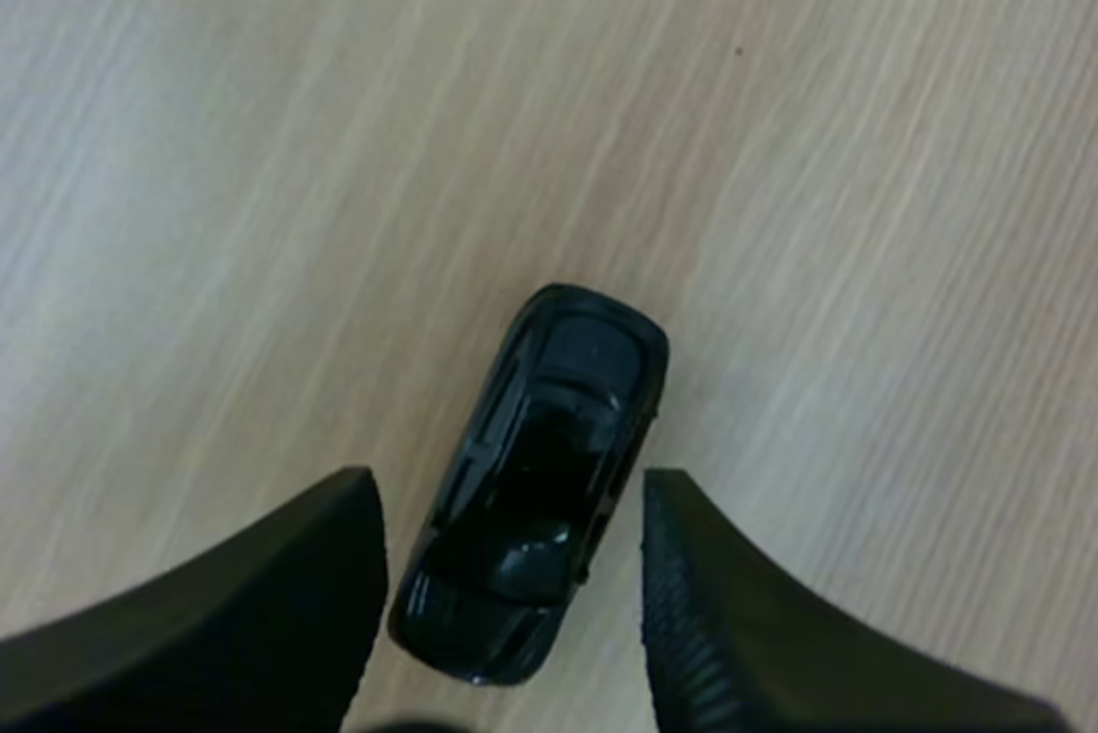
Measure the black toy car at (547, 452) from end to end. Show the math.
True size ≈ 6.6 cm
Edge pixels: (451, 676), (612, 301)
Size in pixels = √((612 − 451)² + (676 − 301)²) = 408 px
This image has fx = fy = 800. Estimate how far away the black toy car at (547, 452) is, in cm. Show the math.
Depth = focal length × true size ÷ size in pixels = 800 × 6.6 ÷ 408 = 12.9 cm
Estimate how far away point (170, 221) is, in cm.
13.8
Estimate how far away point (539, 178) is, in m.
0.15
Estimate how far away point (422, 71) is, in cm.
14.4
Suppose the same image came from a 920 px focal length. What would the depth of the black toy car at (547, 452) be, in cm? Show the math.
Depth = focal length × true size ÷ size in pixels = 920 × 6.6 ÷ 408 = 14.9 cm
